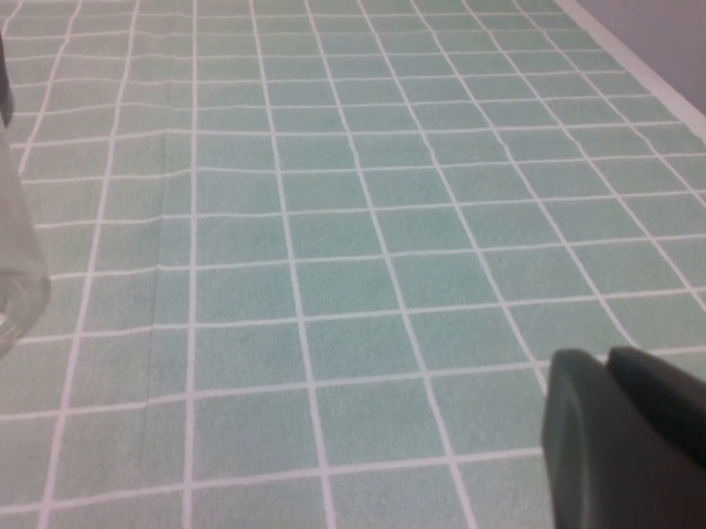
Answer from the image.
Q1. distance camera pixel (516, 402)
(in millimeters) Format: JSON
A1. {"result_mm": 265}

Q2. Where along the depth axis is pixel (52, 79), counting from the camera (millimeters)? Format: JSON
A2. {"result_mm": 435}

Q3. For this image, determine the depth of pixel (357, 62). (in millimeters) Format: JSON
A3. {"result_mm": 482}

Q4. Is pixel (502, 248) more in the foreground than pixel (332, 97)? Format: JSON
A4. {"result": true}

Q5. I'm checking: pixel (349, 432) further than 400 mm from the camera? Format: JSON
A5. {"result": false}

